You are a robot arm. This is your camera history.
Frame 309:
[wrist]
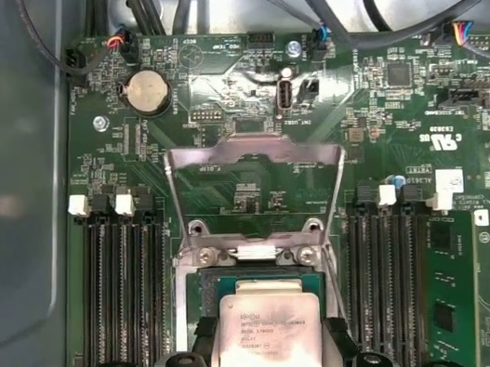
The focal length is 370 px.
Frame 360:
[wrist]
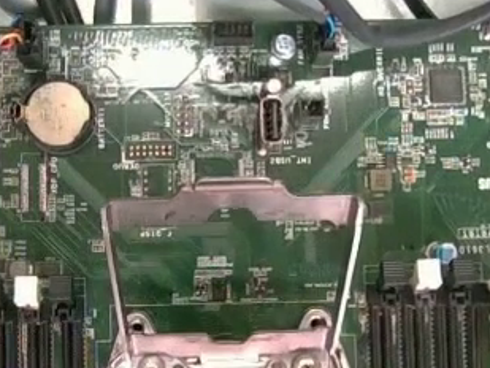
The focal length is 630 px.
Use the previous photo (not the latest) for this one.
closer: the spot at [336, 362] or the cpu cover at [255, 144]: The spot at [336, 362]
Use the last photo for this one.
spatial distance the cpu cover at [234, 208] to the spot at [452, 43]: 4 in
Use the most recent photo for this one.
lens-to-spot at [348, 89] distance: 8 in
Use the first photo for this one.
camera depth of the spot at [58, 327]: 7 in
